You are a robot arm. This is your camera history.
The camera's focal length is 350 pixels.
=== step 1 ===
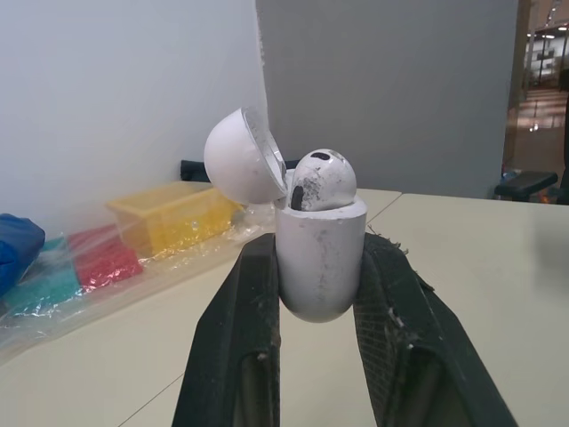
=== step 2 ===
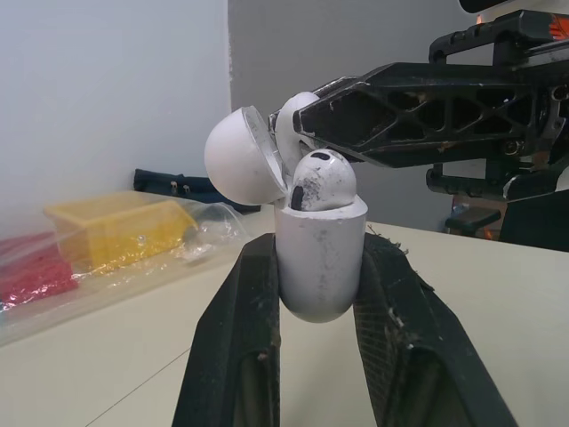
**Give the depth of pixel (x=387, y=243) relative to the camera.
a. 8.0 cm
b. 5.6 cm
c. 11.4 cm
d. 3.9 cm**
a

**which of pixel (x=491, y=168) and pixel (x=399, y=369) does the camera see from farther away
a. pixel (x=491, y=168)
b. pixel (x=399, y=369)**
a

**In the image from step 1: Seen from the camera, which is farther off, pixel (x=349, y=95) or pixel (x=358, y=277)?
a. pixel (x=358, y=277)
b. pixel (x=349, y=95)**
b

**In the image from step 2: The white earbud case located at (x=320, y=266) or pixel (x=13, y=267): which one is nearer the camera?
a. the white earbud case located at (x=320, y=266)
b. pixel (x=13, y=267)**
a

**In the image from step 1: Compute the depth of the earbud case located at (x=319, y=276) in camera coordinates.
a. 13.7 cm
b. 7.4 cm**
b

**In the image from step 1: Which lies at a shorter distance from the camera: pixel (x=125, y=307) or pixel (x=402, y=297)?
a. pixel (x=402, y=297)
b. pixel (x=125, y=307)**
a

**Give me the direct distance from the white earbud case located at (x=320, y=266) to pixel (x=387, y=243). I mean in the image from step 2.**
1.8 cm

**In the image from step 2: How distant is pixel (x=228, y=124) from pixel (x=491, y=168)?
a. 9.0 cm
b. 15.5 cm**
a

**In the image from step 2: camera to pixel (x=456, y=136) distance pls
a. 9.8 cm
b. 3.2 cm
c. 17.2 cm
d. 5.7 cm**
a

